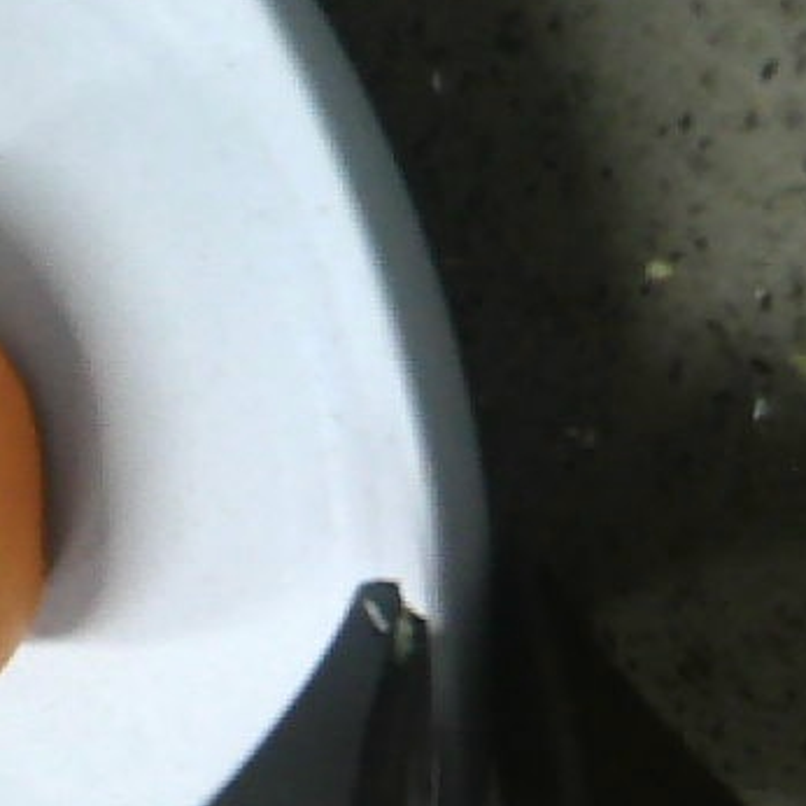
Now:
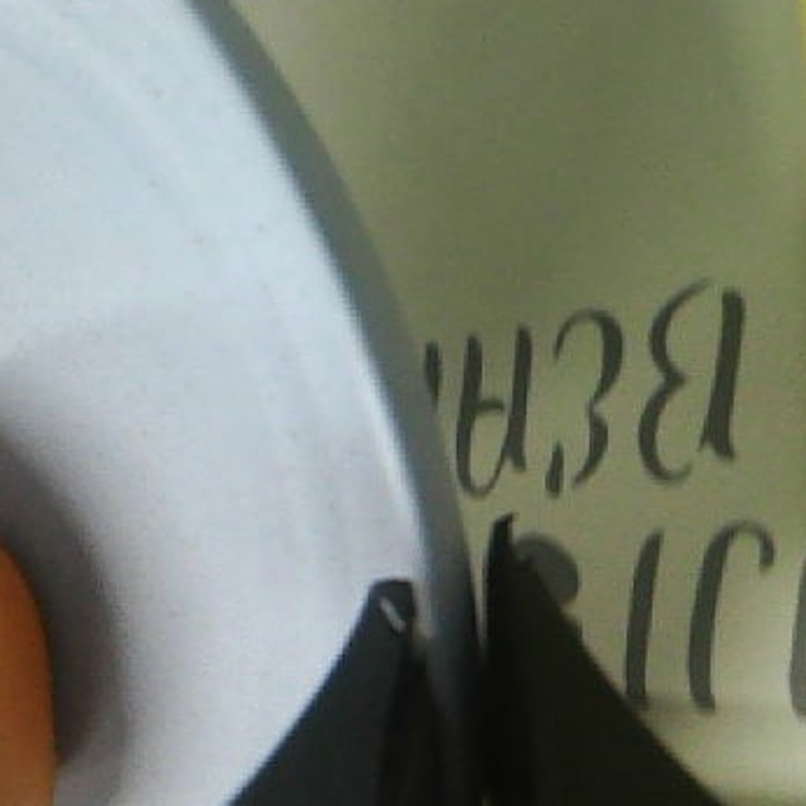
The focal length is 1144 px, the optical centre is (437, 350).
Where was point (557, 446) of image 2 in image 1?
out of view
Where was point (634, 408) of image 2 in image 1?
out of view
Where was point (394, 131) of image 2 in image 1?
out of view
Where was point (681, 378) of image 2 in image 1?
out of view
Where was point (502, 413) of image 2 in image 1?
out of view
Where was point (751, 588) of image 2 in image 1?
out of view
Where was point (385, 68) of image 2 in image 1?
out of view
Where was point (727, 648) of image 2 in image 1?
out of view
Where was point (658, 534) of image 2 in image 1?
out of view
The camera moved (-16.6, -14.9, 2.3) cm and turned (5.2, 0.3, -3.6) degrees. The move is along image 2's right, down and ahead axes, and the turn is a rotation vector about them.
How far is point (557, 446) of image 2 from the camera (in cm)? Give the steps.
Match in image 1: out of view, so can't triangulate
Depth: about 20.7 cm
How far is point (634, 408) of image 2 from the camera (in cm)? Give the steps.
Match in image 1: out of view, so can't triangulate
Depth: about 19.7 cm
